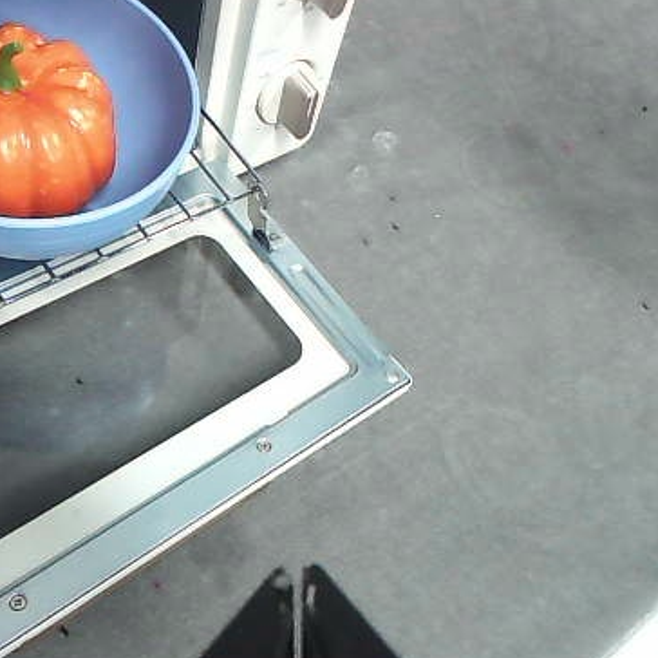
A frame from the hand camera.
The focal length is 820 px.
In the image from the wrist camera, what shift lines the gripper up on the blue bowl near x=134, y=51?
Answer: 2.9 in to the left and 3.4 in up
In the image from the wrist camera, what shift lines the gripper up on the orange pumpkin?
Answer: 4.2 in to the left and 2.5 in up
how far forward must the claw go to be level with the orange pumpkin
Answer: ~8.4 in
